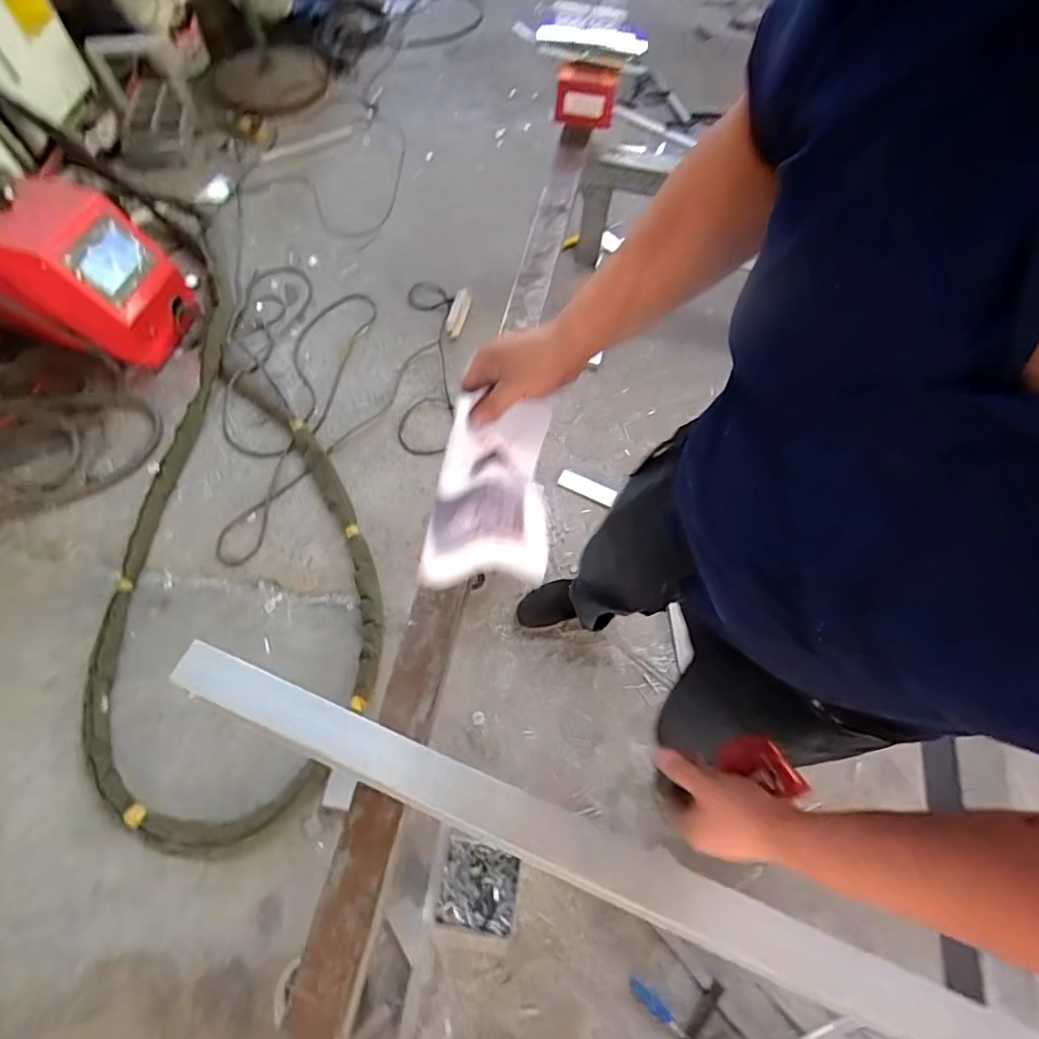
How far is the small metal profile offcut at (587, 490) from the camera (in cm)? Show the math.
Edge pixels: (559, 476), (614, 501)
True size ≈ 16.7 cm
Apparent size = sqrt((614 - 559)^2 + (501 - 476)^2) = 60 px
Focal length ≈ 540 px
Depth = focal length * true size / apparent size = 540 * 16.7 / 60 = 150.3 cm
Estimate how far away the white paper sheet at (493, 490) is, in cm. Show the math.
Edge pixels: (474, 391), (470, 579)
True size ≈ 21.0 cm
Apparent size = sqrt((474 - 470)^2 + (579 - 391)^2) = 188 px
Depth = focal length * true size / apparent size = 540 * 21.0 / 188 = 60.3 cm
